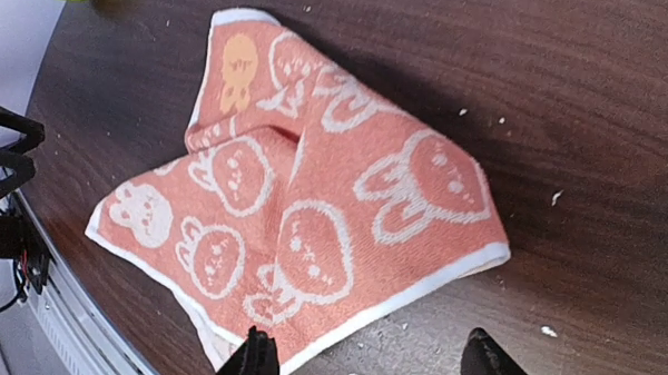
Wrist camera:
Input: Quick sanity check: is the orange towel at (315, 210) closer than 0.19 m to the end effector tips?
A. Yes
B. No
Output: A
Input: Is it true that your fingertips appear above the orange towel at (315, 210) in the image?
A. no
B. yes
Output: A
